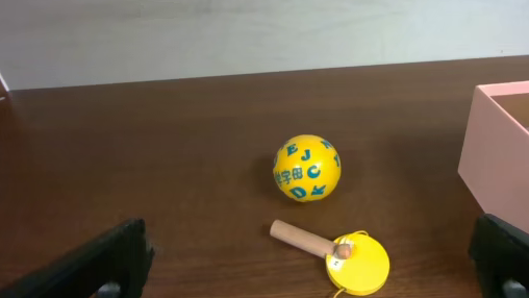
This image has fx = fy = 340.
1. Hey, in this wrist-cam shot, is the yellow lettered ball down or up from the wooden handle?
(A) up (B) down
(A)
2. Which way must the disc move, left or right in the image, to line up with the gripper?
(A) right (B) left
(B)
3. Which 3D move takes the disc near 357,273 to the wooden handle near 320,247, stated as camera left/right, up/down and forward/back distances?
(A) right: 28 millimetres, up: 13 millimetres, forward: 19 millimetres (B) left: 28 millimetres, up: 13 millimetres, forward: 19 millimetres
(B)
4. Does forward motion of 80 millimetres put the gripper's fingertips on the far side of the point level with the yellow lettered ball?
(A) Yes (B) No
(B)
